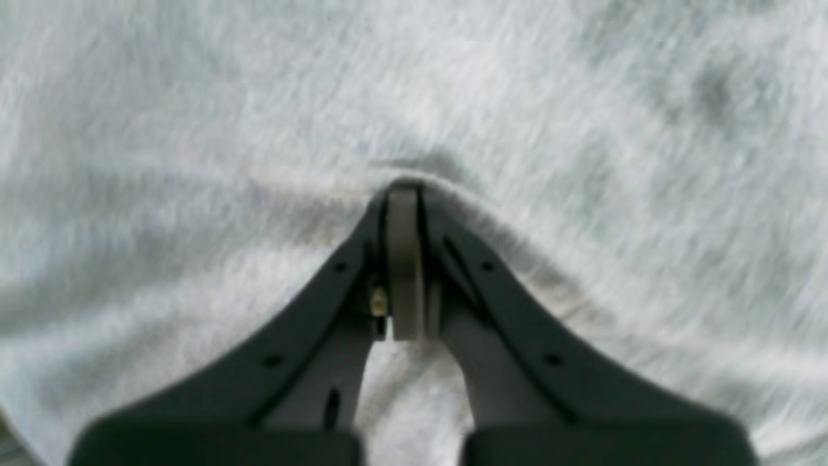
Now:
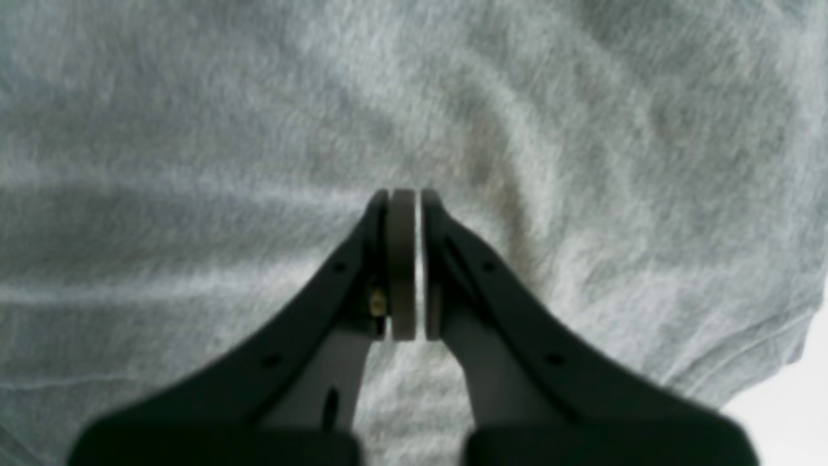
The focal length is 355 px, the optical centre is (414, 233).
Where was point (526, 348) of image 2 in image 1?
on the gripper
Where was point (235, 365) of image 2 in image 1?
on the gripper
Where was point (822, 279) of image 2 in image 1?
out of view
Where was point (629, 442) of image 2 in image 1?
on the gripper
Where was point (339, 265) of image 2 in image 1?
on the gripper
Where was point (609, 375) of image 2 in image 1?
on the gripper
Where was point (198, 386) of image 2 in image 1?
on the gripper
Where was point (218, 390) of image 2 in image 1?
on the gripper
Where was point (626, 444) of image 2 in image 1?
on the gripper
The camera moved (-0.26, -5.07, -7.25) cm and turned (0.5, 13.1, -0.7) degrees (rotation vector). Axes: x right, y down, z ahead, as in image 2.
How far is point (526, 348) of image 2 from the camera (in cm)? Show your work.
In image 1: it moves with the camera, so can't triangulate
Depth by eye ≈ 6.0 cm
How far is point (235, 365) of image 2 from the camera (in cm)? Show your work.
In image 1: it moves with the camera, so can't triangulate
Depth by eye ≈ 5.7 cm
